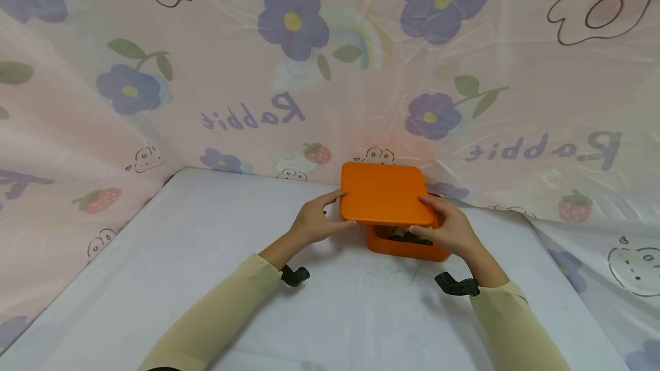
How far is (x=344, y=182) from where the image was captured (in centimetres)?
55.8

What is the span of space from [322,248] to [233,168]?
0.384 m

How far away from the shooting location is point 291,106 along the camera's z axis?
50.3 cm

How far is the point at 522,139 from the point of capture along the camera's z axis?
49.3 cm

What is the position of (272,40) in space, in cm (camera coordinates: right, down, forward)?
(-9.3, -26.8, 40.4)

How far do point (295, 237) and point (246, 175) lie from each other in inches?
14.65

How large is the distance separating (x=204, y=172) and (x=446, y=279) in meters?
0.674

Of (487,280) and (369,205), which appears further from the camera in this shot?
(369,205)

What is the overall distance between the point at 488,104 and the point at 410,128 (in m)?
0.140

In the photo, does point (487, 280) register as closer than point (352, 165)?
Yes

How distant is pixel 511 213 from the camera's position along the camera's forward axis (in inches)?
25.48

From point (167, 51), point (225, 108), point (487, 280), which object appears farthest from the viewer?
point (225, 108)

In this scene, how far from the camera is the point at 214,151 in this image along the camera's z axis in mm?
653

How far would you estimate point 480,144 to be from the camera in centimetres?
51.4

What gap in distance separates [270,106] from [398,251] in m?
0.444

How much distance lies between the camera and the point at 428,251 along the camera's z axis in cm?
52.8

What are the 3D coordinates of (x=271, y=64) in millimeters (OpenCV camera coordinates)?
(-103, -242, 436)

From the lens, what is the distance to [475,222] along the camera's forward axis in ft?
2.132

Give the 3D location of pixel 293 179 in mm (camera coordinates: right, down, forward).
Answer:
(-102, -17, 703)

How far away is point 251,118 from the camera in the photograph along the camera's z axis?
52.7 cm

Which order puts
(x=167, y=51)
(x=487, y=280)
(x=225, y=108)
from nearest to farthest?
(x=487, y=280) < (x=167, y=51) < (x=225, y=108)

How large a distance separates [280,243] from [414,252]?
0.991ft
